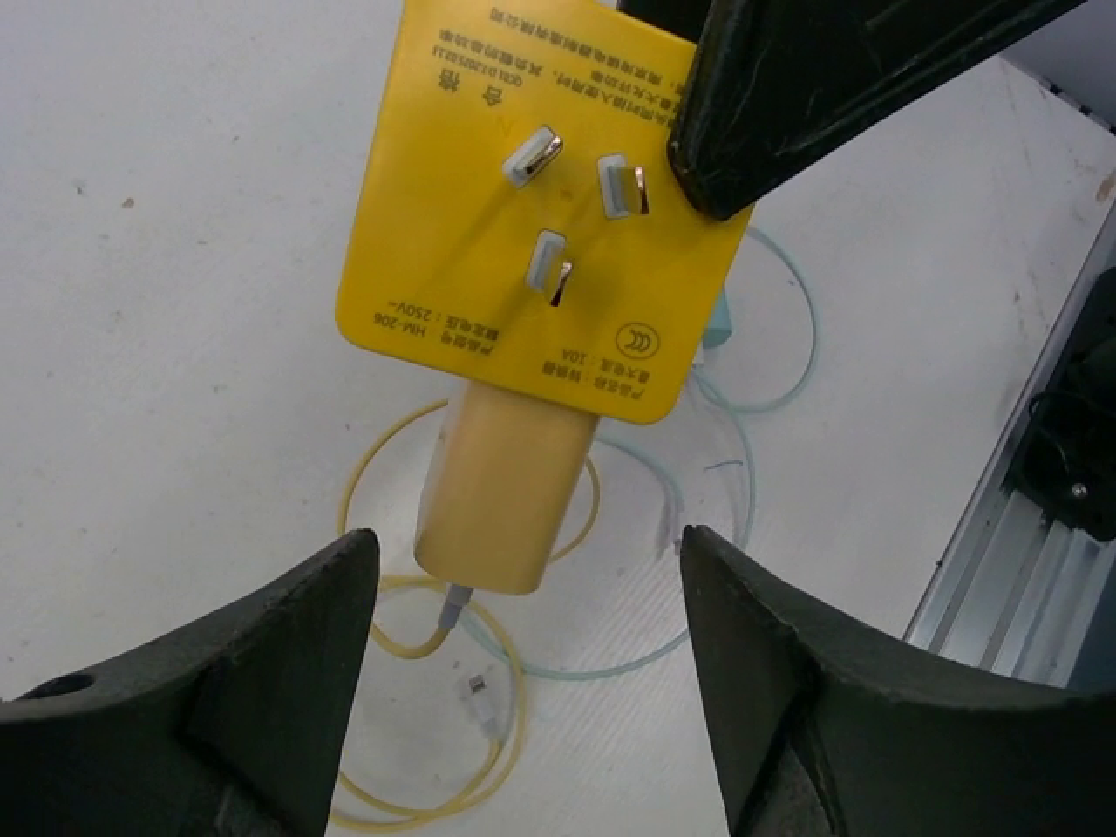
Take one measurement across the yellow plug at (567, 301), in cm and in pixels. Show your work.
True size: about 6.0 cm
Edges: (349, 252), (701, 332)
Apparent size = sqrt((701 - 349)^2 + (332 - 252)^2) = 361 px
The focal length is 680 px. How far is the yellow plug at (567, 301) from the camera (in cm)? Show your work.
Distance = focal length * true size / apparent size = 680 * 6.0 / 361 = 11.3 cm
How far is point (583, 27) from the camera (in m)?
0.10
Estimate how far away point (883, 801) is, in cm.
6.0
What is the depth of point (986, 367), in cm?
44.3
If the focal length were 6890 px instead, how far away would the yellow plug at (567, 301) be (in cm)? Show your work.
Distance = focal length * true size / apparent size = 6890 * 6.0 / 361 = 114.5 cm
